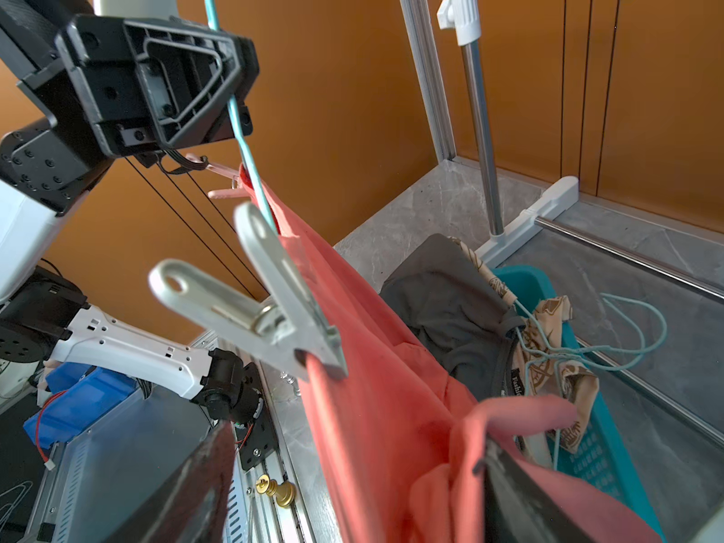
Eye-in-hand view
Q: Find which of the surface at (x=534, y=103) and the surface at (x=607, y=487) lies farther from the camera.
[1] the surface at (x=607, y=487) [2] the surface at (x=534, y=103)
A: 2
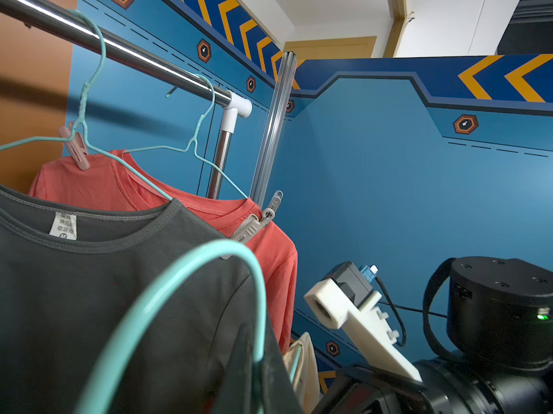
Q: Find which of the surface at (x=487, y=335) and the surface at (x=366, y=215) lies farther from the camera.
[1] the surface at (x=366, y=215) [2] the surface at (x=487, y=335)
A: 1
